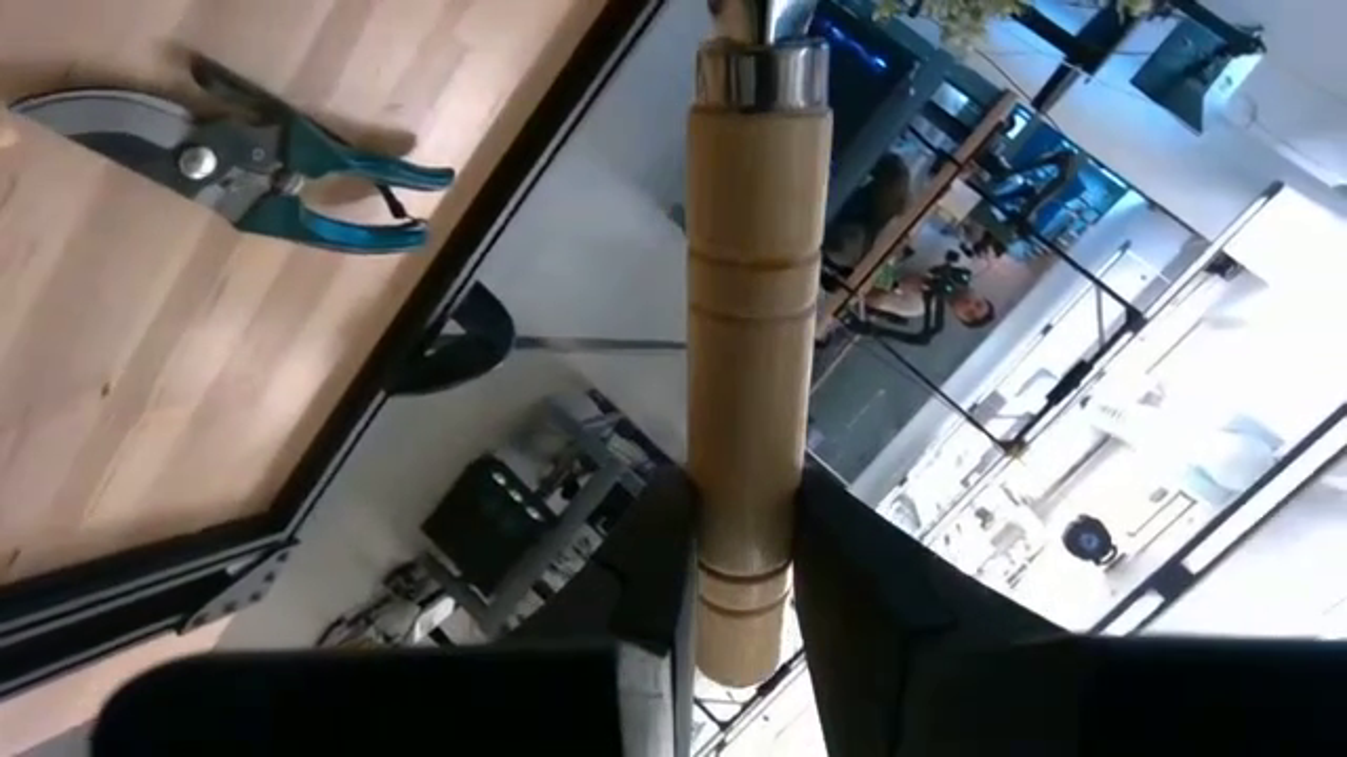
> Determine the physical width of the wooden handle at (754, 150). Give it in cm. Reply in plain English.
I'd put it at 1.5 centimeters.
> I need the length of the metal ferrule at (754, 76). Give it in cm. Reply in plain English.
1.4 centimeters or so.
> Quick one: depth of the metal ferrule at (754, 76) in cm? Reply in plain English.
The metal ferrule at (754, 76) sits about 7.1 centimeters away.
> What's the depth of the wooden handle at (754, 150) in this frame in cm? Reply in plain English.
Roughly 7.4 centimeters.
